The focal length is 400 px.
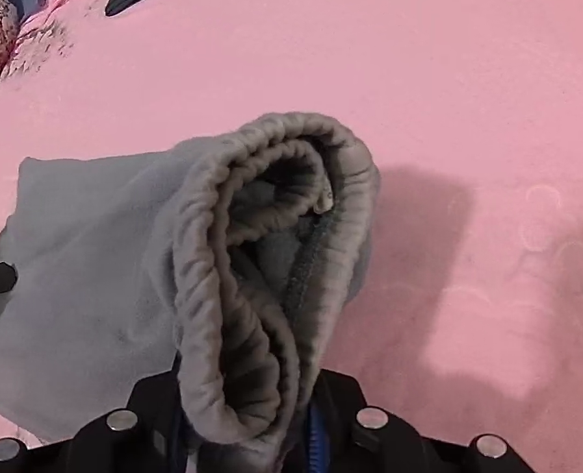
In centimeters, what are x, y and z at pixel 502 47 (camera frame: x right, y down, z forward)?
(11.7, -10.1, 17.8)

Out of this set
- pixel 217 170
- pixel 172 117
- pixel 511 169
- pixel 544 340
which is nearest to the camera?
pixel 217 170

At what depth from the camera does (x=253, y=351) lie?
83mm

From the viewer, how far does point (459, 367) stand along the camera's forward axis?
0.397ft

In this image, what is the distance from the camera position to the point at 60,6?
0.574m

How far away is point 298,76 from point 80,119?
219 millimetres

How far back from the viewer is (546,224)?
0.131 m

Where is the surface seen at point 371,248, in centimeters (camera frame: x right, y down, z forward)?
(3.1, 0.4, 15.4)

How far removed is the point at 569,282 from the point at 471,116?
8.7cm

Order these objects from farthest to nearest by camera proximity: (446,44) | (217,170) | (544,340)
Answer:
1. (446,44)
2. (544,340)
3. (217,170)

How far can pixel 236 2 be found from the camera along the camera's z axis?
30.3 cm

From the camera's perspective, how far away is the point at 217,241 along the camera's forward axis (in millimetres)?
80

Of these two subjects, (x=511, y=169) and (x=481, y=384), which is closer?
(x=481, y=384)

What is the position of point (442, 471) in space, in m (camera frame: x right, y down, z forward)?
(0.032, 0.047, 0.067)

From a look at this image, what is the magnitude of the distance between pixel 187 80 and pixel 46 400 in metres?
0.230

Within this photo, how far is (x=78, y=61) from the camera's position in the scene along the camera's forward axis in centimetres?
40.0

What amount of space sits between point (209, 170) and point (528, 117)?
0.151m

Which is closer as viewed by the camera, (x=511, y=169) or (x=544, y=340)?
(x=544, y=340)

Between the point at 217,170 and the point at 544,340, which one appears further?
the point at 544,340

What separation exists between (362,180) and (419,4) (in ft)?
0.616

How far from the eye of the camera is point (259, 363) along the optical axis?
83mm

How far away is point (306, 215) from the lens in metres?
0.101

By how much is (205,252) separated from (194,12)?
1.110ft
